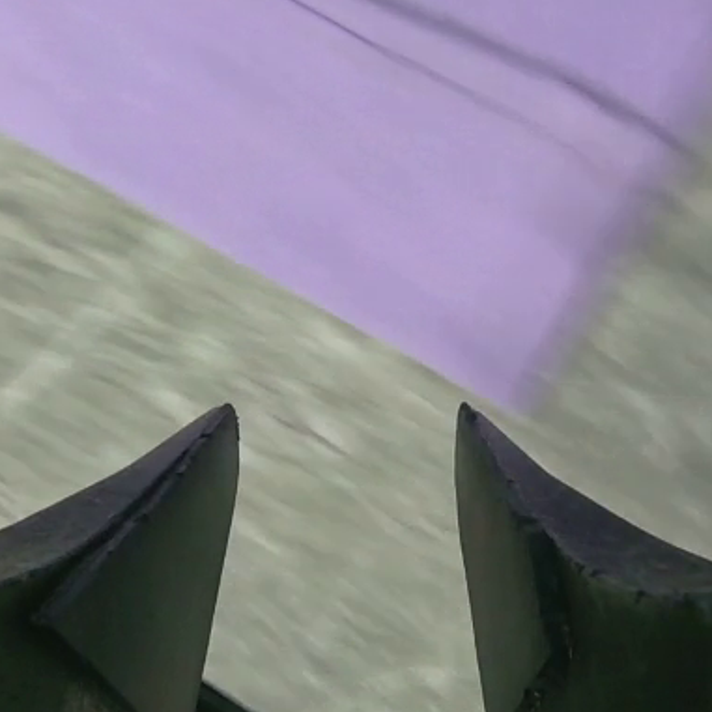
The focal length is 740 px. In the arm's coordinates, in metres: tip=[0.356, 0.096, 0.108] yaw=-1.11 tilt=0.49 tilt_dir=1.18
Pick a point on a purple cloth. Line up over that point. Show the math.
Purple cloth: pixel (365, 128)
Spot straight below the gripper: (460, 245)
Offset right in the picture ~ -0.031 m
Offset up in the picture ~ 0.034 m
Picture right, in the arm's axes = (cos(yaw), sin(yaw)) = (cos(-1.11), sin(-1.11)) = (0.445, -0.896)
Picture up, in the arm's axes = (-sin(yaw), cos(yaw)) = (0.896, 0.445)
Move = offset right * picture right + offset up * picture up = -0.031 * (0.445, -0.896) + 0.034 * (0.896, 0.445) = (0.017, 0.043) m
Goal = tip + move = (0.356, 0.096) + (0.017, 0.043) = (0.373, 0.139) m
Length of the move = sqrt(0.017**2 + 0.043**2) = 0.046 m
Lined up already (within 0.02 m)? 0.046 >= 0.02, so no
